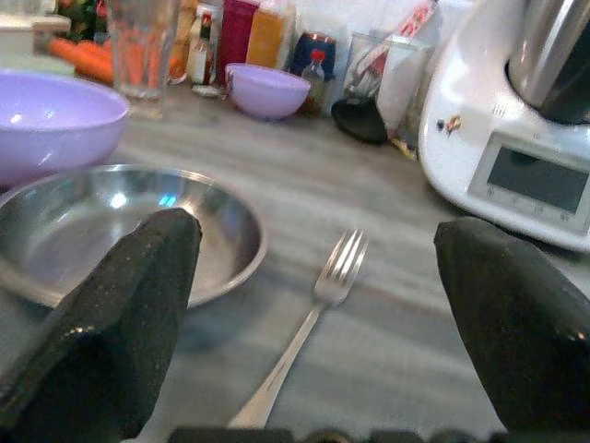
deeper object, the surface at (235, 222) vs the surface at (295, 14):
the surface at (295, 14)
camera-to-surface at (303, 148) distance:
50 cm
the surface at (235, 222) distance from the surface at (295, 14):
55 cm
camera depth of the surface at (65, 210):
24 cm
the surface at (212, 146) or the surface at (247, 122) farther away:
the surface at (247, 122)
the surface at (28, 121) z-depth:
31 cm
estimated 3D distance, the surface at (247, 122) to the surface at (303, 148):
11 cm
